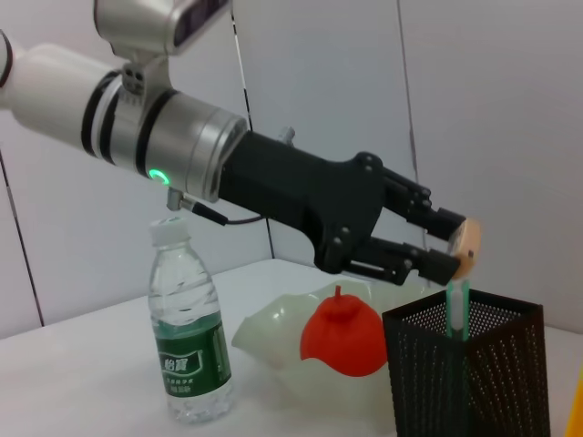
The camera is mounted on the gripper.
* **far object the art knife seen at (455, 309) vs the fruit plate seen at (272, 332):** the fruit plate
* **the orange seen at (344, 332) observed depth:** 50.4 cm
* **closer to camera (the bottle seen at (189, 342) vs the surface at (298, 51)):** the bottle seen at (189, 342)
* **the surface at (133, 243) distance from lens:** 91.0 cm
